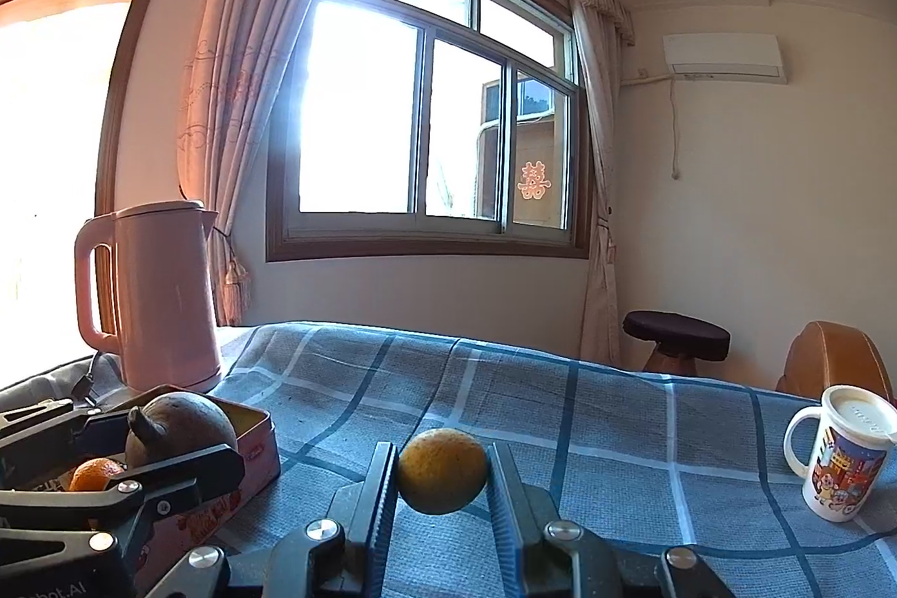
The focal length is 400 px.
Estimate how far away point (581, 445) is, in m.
0.329
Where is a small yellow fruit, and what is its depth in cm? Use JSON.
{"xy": [442, 467], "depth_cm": 10.5}
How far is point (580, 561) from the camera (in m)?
0.066
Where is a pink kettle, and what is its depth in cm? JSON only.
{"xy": [163, 339], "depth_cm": 37.6}
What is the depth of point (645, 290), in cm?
226.1
